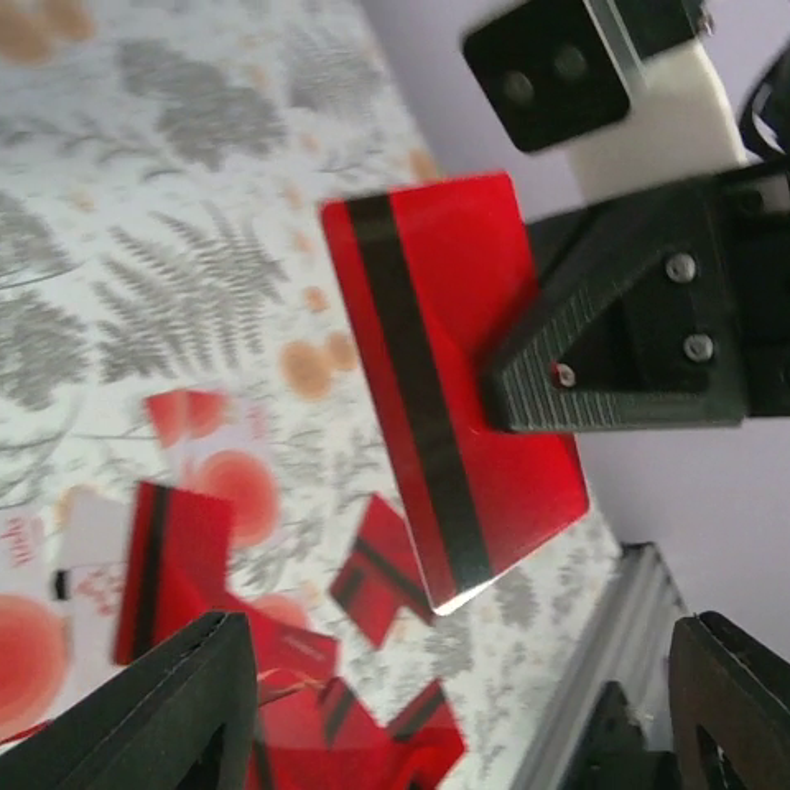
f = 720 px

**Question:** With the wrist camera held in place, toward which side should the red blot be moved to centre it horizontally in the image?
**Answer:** right

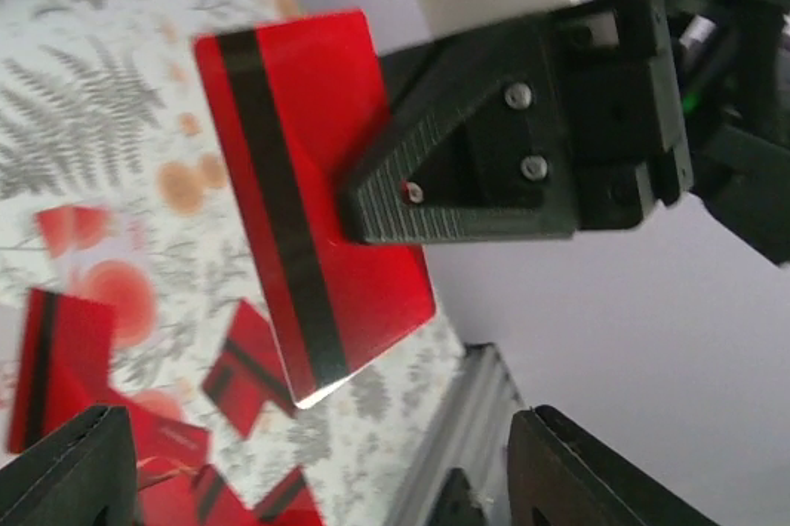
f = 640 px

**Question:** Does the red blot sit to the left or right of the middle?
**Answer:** left

